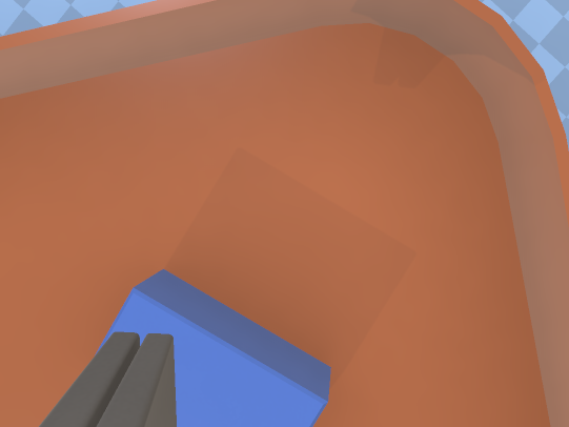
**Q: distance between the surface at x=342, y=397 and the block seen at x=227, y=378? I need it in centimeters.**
around 3.6 centimeters

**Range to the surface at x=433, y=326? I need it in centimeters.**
around 14.9 centimeters

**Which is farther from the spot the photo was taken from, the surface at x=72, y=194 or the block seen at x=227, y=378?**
the surface at x=72, y=194

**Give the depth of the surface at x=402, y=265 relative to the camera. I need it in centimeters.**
around 14.9 centimeters

